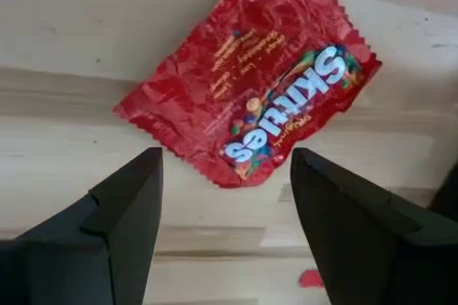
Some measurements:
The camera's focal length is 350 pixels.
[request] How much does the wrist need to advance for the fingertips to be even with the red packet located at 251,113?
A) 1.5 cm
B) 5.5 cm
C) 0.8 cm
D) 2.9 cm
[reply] D) 2.9 cm
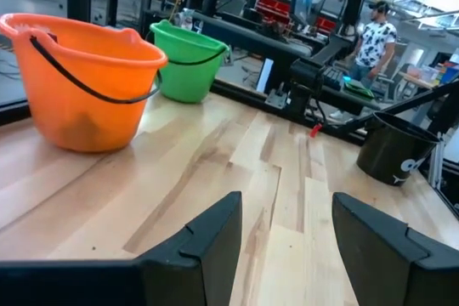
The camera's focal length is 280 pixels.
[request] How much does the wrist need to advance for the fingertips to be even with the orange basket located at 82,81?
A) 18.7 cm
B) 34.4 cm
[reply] A) 18.7 cm
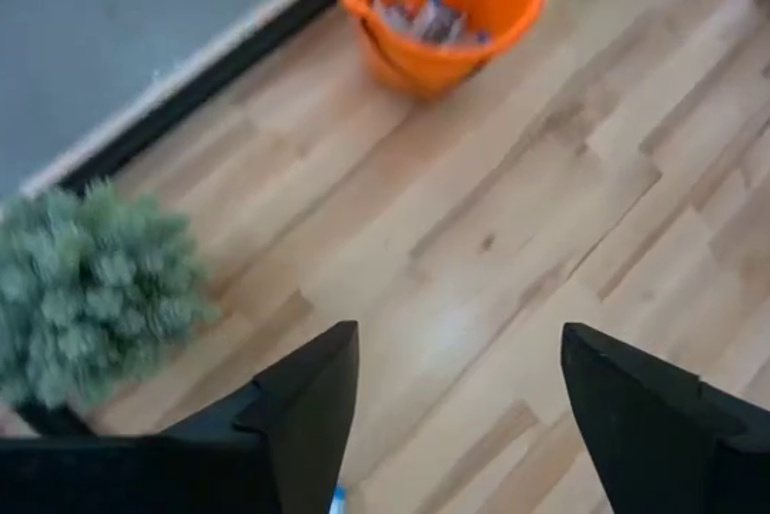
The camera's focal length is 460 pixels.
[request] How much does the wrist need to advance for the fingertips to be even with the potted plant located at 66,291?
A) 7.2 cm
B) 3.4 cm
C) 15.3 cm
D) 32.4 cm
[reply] C) 15.3 cm
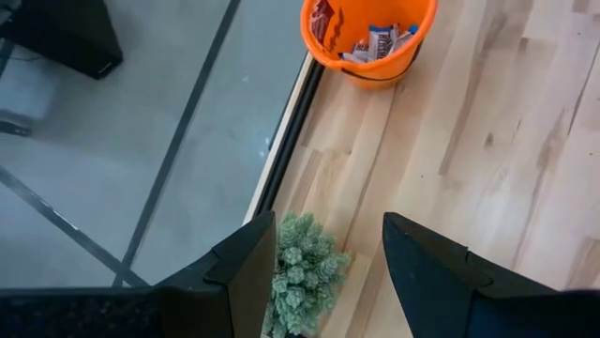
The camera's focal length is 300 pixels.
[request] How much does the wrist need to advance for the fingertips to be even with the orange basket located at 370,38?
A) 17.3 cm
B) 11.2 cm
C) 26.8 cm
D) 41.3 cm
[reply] D) 41.3 cm
